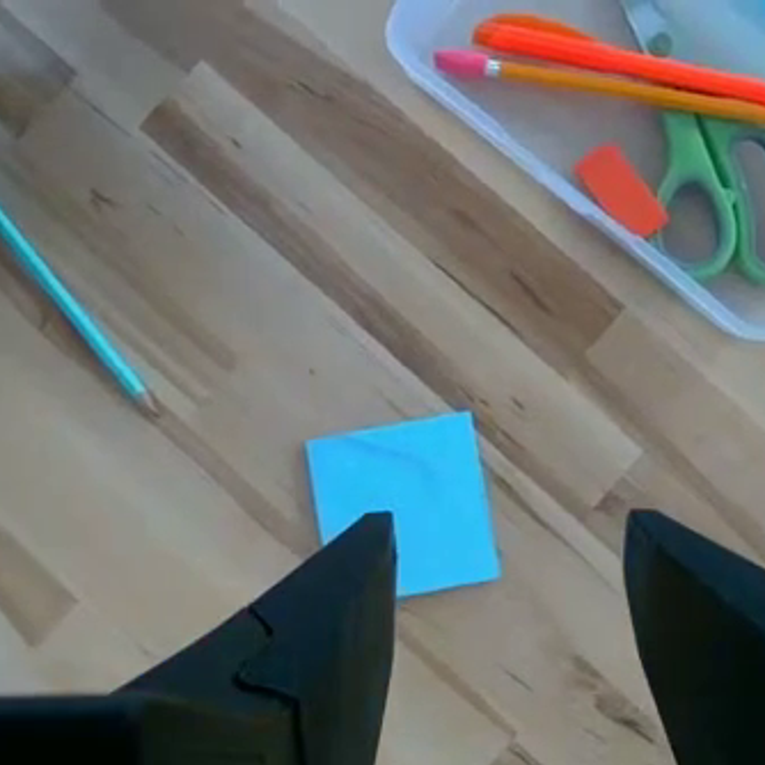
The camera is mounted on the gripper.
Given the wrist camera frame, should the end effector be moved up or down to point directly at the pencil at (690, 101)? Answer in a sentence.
As shown by the wrist cam, the gripper reaches the pencil at (690, 101) in aim by moving up.
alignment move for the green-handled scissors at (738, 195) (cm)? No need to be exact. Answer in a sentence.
The lateral and vertical move bringing the gripper in line with the green-handled scissors at (738, 195) is 12 centimeters right and 3 centimeters up.
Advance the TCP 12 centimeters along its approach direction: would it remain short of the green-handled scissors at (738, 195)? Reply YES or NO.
YES
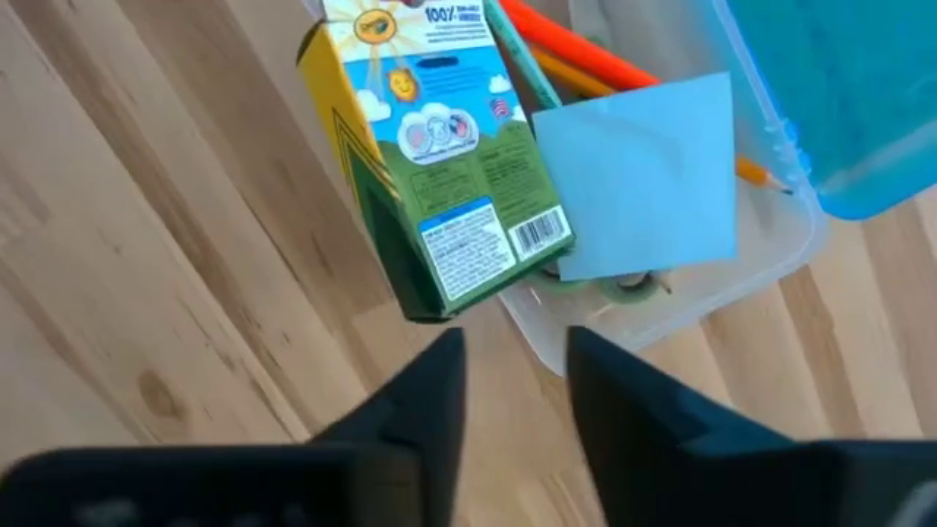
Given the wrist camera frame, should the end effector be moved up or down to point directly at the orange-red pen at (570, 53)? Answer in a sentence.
As shown by the wrist cam, the gripper reaches the orange-red pen at (570, 53) in aim by moving up.
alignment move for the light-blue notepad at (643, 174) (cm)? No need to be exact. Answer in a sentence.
The lateral and vertical move bringing the gripper in line with the light-blue notepad at (643, 174) is 5 centimeters right and 2 centimeters up.
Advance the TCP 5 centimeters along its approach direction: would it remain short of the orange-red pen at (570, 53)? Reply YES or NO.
YES
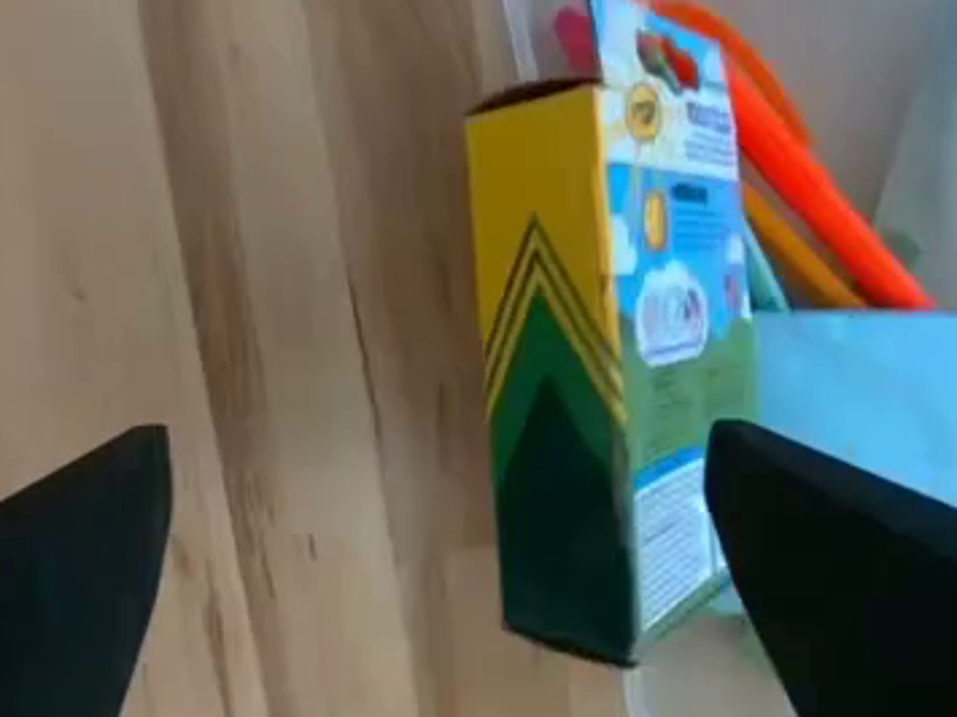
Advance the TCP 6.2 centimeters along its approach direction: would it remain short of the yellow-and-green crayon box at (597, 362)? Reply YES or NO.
NO
